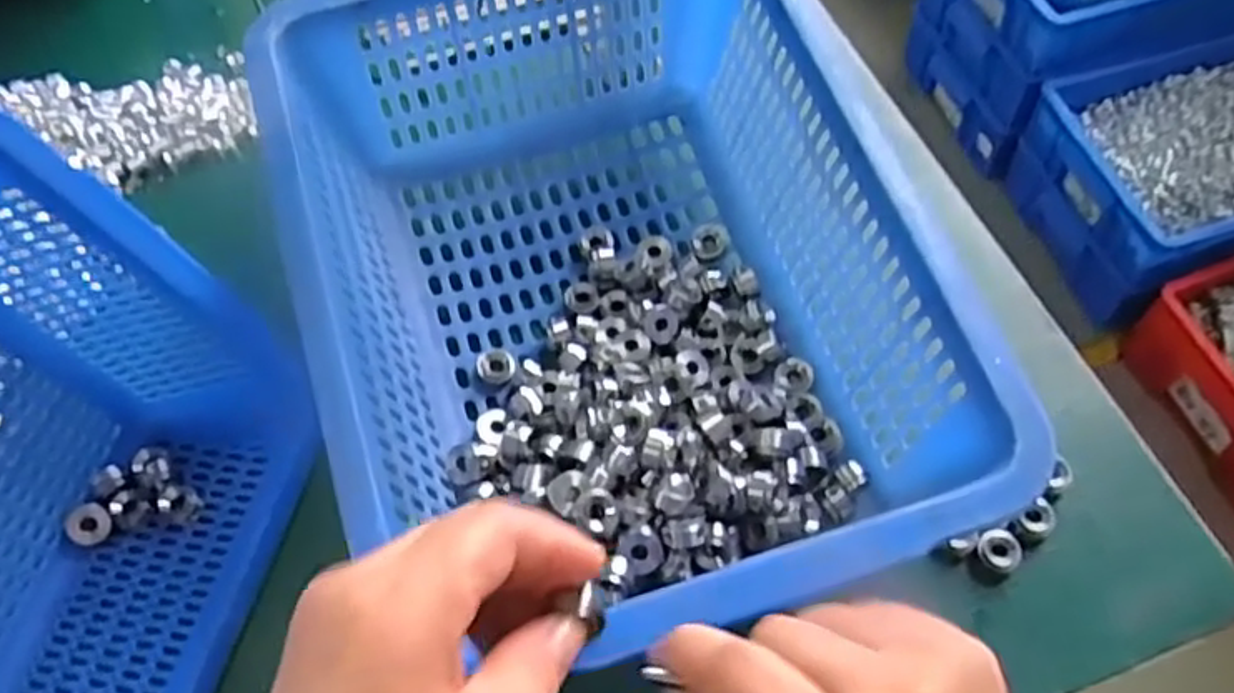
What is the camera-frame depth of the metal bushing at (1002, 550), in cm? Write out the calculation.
Edge pixels: (999, 528), (999, 577)
Actual size across the line of sight: about 2.4 cm
Apparent size = 577 - 528 = 49 px
Focal length: about 960 px
Distance from the camera = focal length * actual size / apparent size = 960 * 2.4 / 49 = 47.0 cm
